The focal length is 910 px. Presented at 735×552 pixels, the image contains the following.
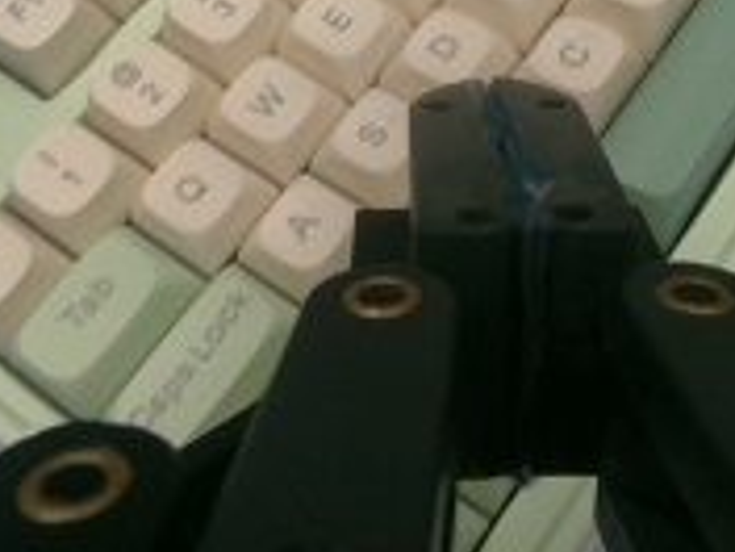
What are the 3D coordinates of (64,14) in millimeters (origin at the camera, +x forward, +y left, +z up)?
(157, 51, 45)

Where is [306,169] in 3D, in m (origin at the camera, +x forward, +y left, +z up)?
(0.149, 0.010, 0.018)

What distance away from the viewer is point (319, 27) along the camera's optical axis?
152 millimetres

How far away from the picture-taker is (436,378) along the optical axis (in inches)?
2.70

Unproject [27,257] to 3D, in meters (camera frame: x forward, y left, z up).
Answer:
(0.143, 0.052, 0.003)

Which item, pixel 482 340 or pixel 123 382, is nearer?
pixel 482 340

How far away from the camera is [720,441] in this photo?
61 millimetres

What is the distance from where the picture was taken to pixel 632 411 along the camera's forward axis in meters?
0.080

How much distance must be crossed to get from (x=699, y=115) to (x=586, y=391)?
0.218 ft

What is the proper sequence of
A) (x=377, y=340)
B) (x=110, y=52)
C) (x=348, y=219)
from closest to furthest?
(x=377, y=340) < (x=348, y=219) < (x=110, y=52)

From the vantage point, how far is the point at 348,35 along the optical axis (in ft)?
0.494

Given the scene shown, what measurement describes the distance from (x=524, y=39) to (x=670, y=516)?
0.305ft

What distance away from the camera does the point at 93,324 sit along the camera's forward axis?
0.456ft

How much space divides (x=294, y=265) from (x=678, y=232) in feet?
0.193

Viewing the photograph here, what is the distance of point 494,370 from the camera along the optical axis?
0.288 ft

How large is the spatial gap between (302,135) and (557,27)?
4.5 cm

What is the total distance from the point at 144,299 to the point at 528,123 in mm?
67

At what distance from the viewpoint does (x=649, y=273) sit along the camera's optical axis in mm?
80

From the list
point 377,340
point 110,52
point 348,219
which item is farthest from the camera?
point 110,52

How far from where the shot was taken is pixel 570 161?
0.309ft

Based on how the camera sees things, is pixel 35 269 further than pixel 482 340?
Yes

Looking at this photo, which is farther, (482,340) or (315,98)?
(315,98)
